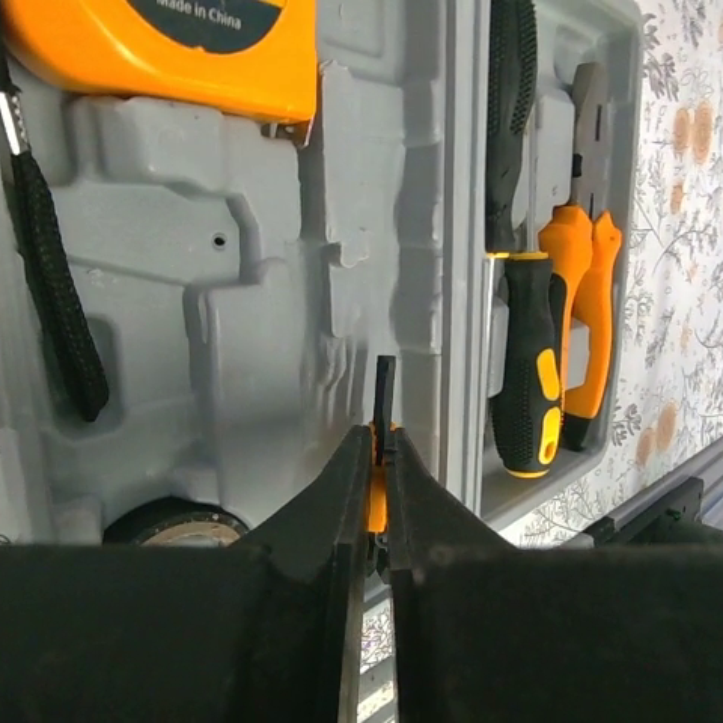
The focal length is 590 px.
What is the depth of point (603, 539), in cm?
36.8
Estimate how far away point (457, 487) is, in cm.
19.6
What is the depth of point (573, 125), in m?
0.223
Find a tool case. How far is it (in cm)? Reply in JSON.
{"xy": [252, 264], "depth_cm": 13.4}
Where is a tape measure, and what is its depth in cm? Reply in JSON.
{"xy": [234, 56], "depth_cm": 11.1}
